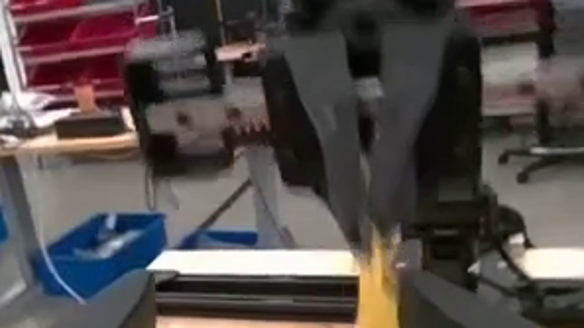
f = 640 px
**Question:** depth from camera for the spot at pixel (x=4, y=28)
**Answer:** 500.9 cm.

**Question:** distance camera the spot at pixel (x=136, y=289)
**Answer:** 9.3 cm.

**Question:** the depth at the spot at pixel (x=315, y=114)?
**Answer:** 19.8 cm.

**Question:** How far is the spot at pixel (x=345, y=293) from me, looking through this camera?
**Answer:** 69.9 cm.

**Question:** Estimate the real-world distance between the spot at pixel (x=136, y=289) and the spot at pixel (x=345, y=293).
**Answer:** 62.3 cm.

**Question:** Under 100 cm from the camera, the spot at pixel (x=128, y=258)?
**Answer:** No.

